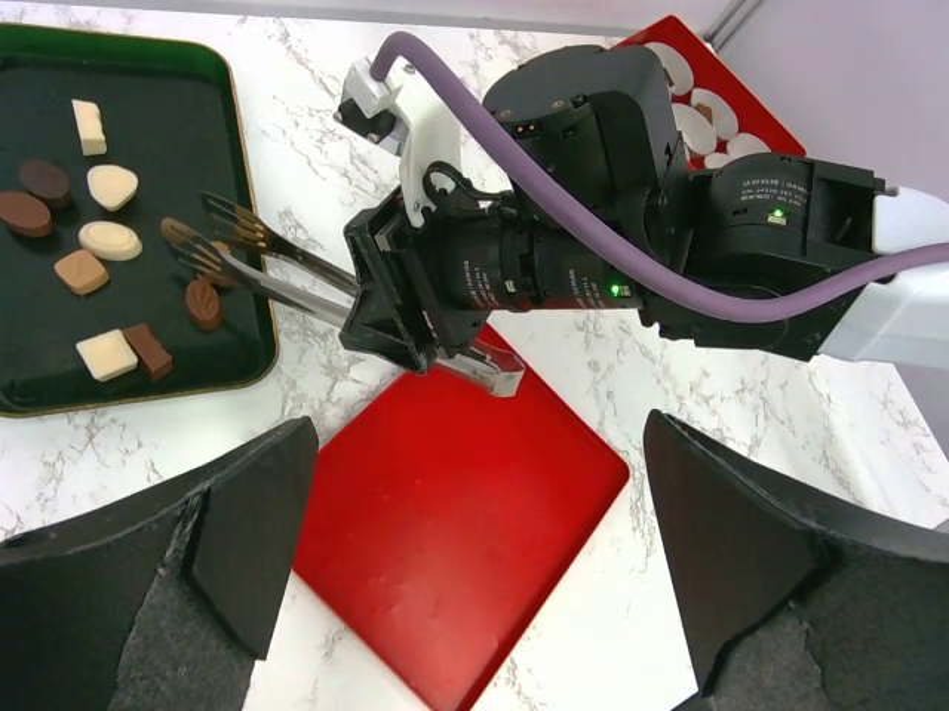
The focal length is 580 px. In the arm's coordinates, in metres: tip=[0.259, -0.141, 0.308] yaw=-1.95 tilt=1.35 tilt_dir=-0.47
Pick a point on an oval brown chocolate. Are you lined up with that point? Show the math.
Oval brown chocolate: at (45, 178)
Where the gripper would land if lowered straight down: (330, 560)
Error right in the picture ≈ -0.227 m
Error up in the picture ≈ 0.243 m
Picture right, in the arm's axes = (cos(yaw), sin(yaw)) = (cos(-1.95), sin(-1.95)) = (-0.370, -0.929)
Picture up, in the arm's axes = (-sin(yaw), cos(yaw)) = (0.929, -0.370)
Move = error right × picture right + error up × picture up = -0.227 × (-0.370, -0.929) + 0.243 × (0.929, -0.370) = (0.310, 0.121) m
Target = tip + move = (0.259, -0.141) + (0.310, 0.121) = (0.569, -0.020) m
Distance to move = √(0.310² + 0.121²) = 0.333 m
Lined up (within 0.02 m)? 0.333 ≥ 0.02, so no
